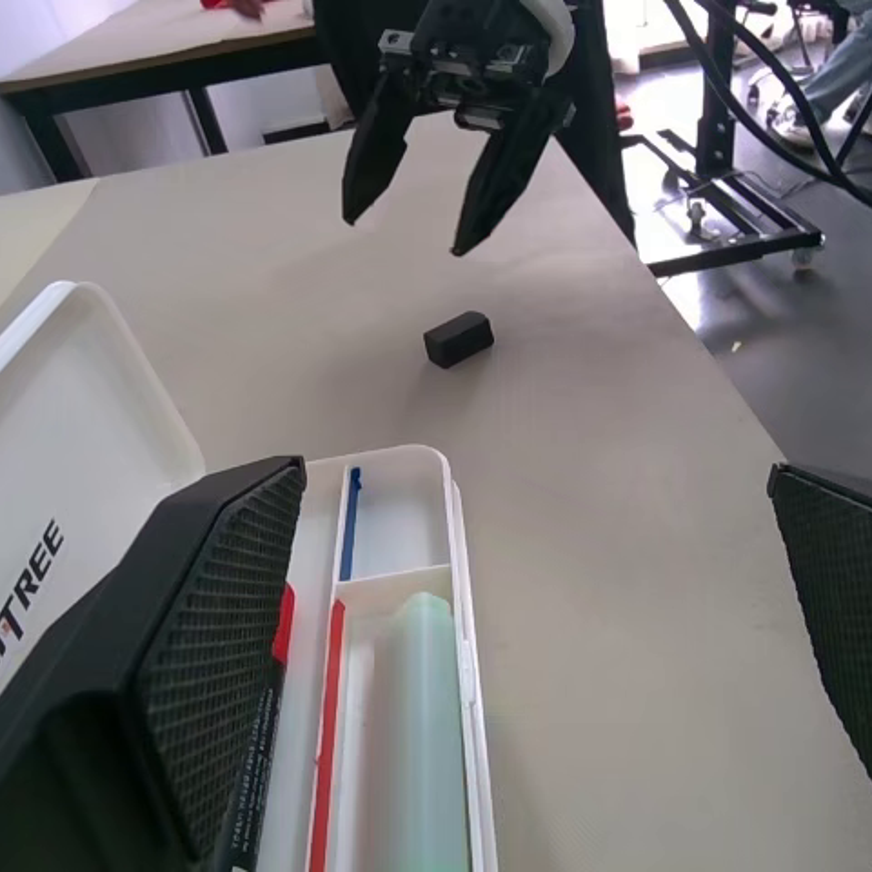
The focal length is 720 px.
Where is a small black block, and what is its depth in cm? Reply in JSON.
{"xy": [464, 335], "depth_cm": 33.7}
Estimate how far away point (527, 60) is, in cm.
28.5
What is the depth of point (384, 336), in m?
0.370
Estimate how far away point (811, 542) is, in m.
0.091
